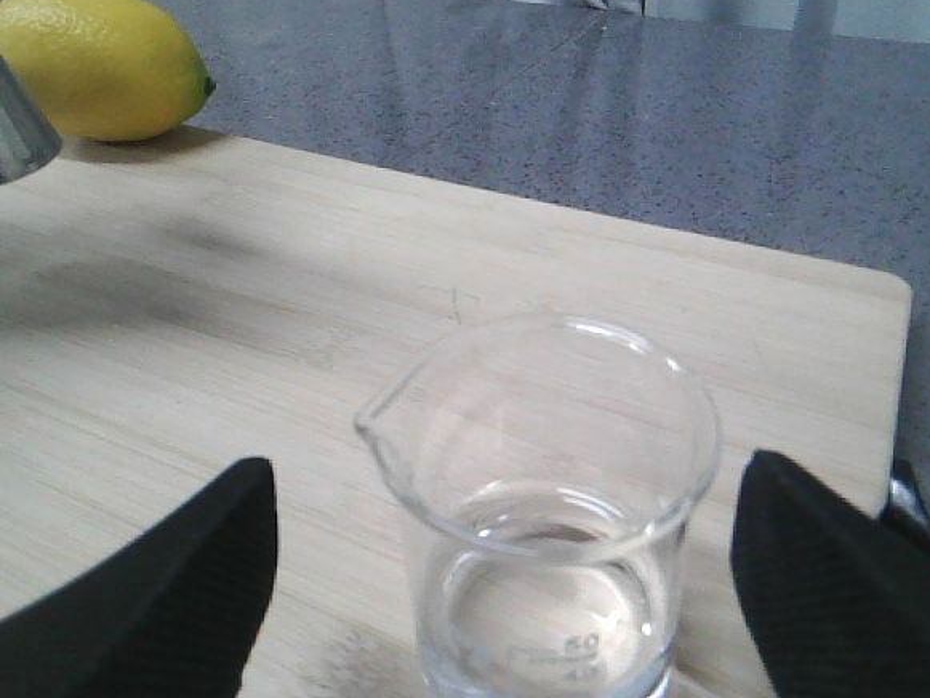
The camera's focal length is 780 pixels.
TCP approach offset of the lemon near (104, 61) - 8.7 in
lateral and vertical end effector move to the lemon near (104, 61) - left 6.2 in and up 1.9 in
